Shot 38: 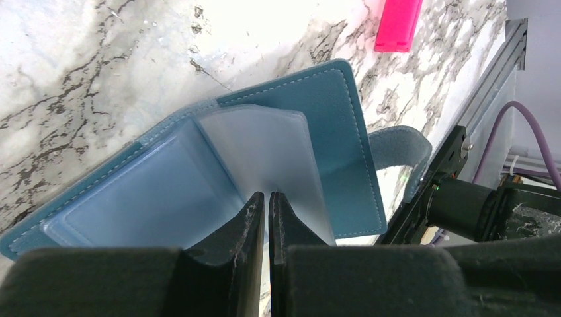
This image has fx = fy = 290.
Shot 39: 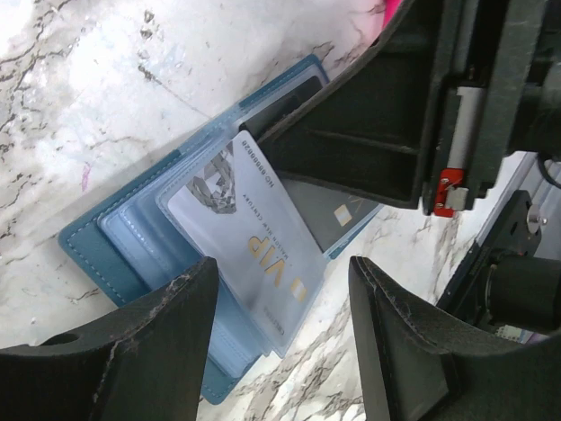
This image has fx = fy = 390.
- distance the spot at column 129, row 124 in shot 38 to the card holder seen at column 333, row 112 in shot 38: 3 in
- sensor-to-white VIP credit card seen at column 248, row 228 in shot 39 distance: 7 in
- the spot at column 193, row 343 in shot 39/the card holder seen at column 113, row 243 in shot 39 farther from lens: the card holder seen at column 113, row 243 in shot 39
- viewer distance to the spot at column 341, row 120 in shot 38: 5 in
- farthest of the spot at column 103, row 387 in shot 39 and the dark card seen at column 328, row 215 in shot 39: the dark card seen at column 328, row 215 in shot 39
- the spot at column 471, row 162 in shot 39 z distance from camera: 5 in
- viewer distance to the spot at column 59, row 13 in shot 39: 6 in
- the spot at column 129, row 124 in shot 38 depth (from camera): 5 in
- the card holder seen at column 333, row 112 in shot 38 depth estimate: 5 in
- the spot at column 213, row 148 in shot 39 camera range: 7 in
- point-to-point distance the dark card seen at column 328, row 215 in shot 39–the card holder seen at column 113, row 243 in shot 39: 4 in
